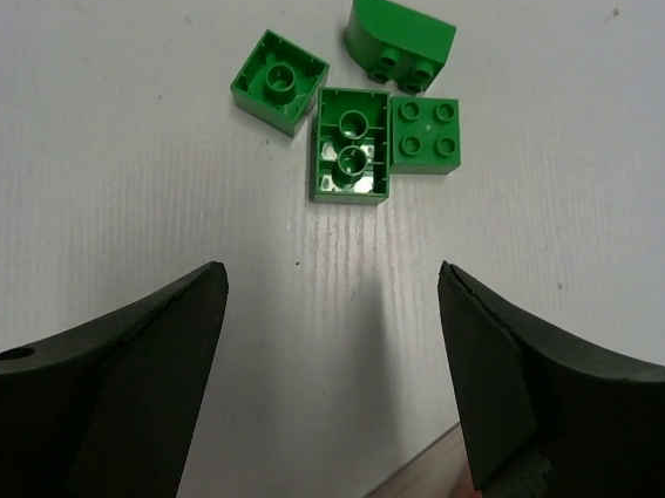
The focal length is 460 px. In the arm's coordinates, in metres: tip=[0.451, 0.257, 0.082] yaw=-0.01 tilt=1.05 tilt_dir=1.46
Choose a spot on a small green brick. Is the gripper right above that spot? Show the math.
Small green brick: at (276, 84)
Going straight down, the gripper lands at: (315, 280)
Gap right in the picture ≈ -0.021 m
Gap up in the picture ≈ 0.087 m
Picture right, in the arm's axes = (cos(yaw), sin(yaw)) = (cos(-0.01), sin(-0.01)) = (1.000, -0.010)
Picture up, in the arm's axes = (-sin(yaw), cos(yaw)) = (0.010, 1.000)
Move = gap right * picture right + gap up * picture up = -0.021 * (1.000, -0.010) + 0.087 * (0.010, 1.000) = (-0.020, 0.087) m
New position = tip + move = (0.451, 0.257) + (-0.020, 0.087) = (0.431, 0.344) m
Distance to move = sqrt((-0.020)^2 + 0.087^2) = 0.089 m
Lined up (within 0.02 m)? 0.089 >= 0.02, so no
